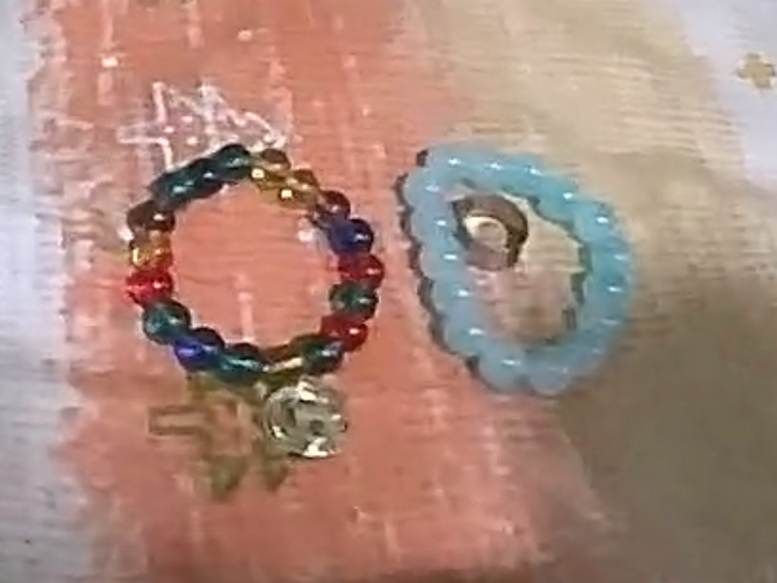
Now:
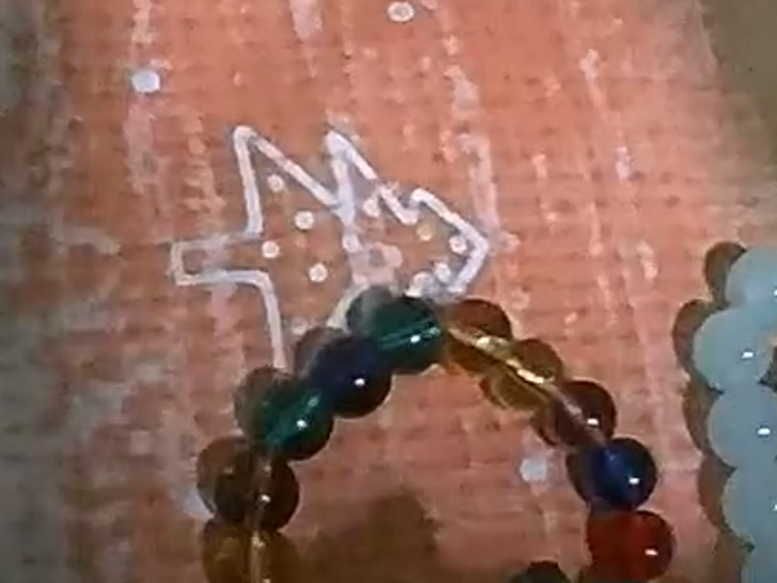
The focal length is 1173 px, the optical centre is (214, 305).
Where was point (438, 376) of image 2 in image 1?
[252, 187]
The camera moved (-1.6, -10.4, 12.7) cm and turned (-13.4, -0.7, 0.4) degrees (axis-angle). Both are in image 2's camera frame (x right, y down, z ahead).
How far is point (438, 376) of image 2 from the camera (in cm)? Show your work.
Same point in image 1: (252, 187)
Lens distortion: small
With the camera's turn undone = (252, 187) rotated by (13.4, 0.7, -0.4) degrees = (267, -103)
Disparity in y = -103 - 376 = -479 px
Pixels from centre = -103 - 305 = -408 px
Depth = (focal length * move down - pixels from centre * move ahead) / disparity = (1173 * (-10.4) - (-408) * 12.7) / (-479) = (-12199.2 - (-5181.6)) / (-479) = -7017.6 / (-479) = 14.7 cm
